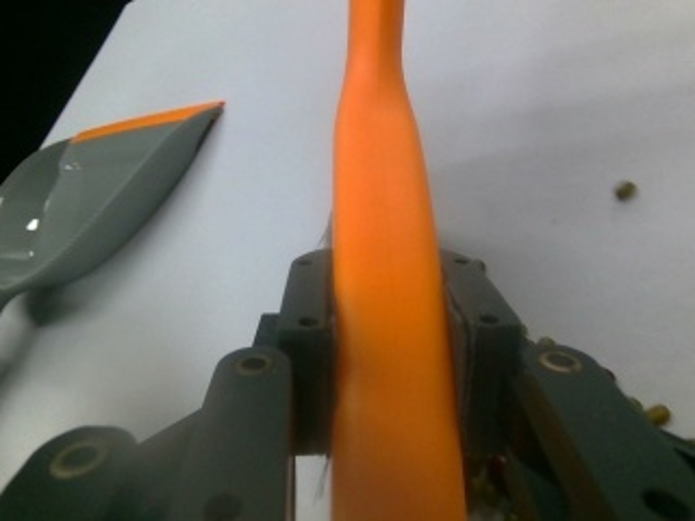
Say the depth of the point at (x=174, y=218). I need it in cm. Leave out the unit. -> 25.5
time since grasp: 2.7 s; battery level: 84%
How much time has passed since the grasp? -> 2.7 s
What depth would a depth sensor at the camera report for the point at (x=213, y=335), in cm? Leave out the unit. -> 19.8
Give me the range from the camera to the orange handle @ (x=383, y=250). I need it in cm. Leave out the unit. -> 8.2
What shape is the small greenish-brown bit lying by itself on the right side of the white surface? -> Roughly round
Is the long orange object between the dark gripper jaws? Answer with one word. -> Yes
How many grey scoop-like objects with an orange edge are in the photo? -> Just one
